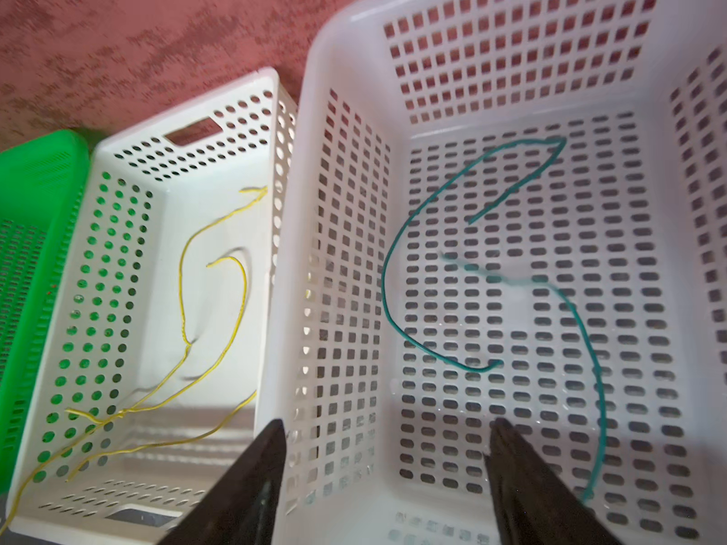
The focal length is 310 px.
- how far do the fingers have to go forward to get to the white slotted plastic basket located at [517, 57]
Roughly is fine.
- 20 centimetres
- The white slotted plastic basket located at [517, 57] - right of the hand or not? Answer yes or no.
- yes
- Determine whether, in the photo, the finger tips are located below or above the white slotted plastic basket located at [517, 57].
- below
